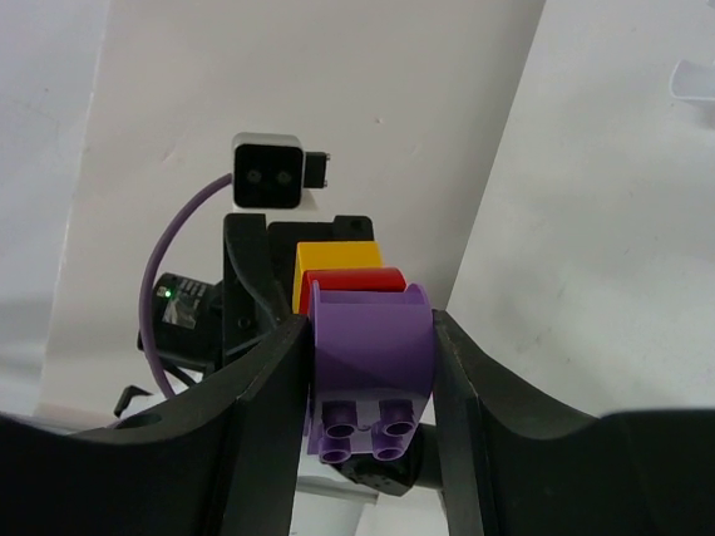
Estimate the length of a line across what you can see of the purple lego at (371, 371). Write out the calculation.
Real size ~ 4.9 cm
Edges: (370, 452), (372, 293)
Size in pixels = sqrt((372 - 370)**2 + (452 - 293)**2) = 159 px
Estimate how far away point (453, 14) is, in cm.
70.1
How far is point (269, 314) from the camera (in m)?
0.21
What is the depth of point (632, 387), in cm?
32.4
